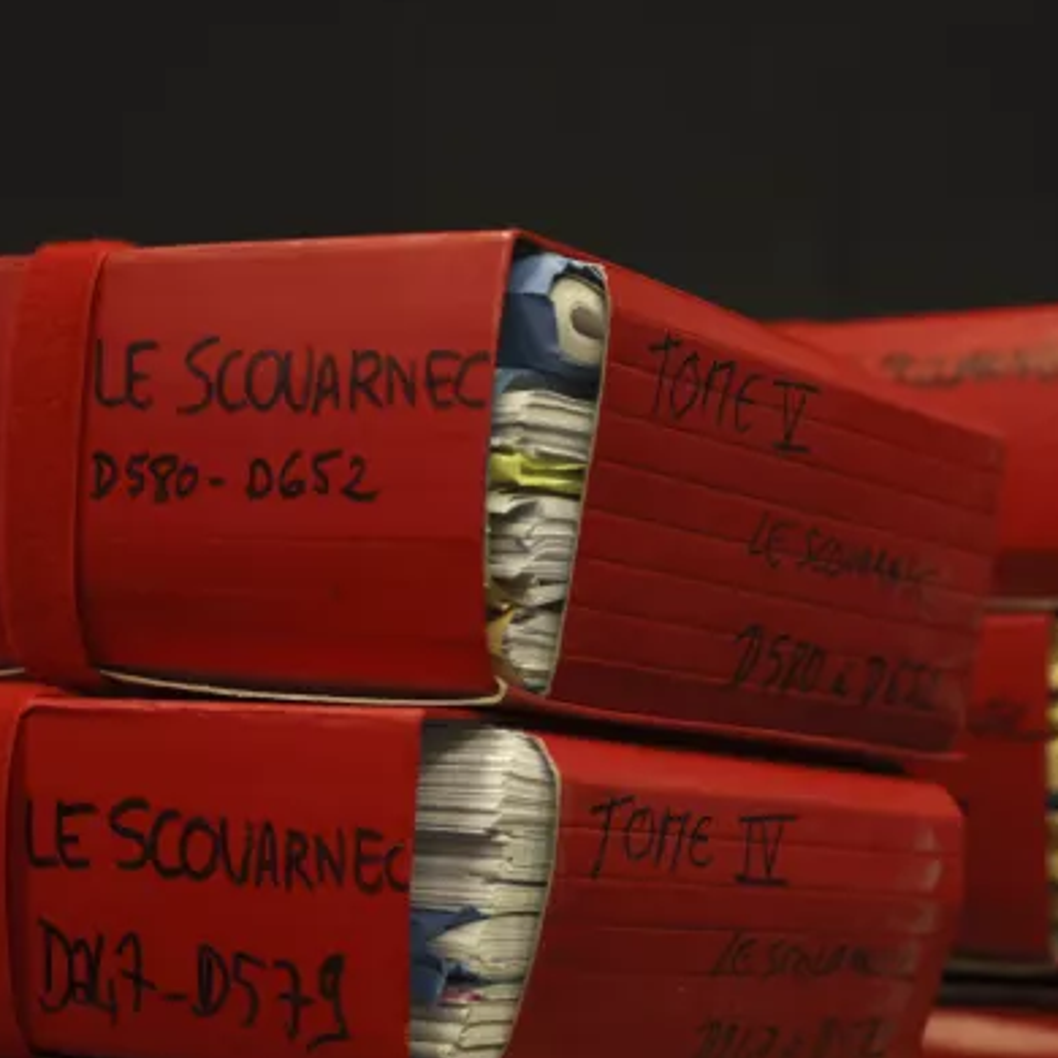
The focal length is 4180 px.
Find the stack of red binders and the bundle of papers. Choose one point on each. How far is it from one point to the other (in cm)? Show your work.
Stack of red binders: at (286, 864), depth ≈ 111.9 cm
Bundle of papers: at (538, 454), depth ≈ 112.3 cm
Offset across the image ≈ 12.9 cm
Depth offset = 112.3 - 111.9 = 0.4 cm
Straight-line distance = sqrt(offset across the image^2 + depth offset^2) = sqrt(12.9^2 + 0.4^2) = 12.9 cm
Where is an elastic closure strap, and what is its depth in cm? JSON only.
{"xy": [47, 462], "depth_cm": 116.0}
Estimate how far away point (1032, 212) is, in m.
2.372
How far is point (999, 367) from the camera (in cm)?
148.2
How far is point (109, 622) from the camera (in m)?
1.159
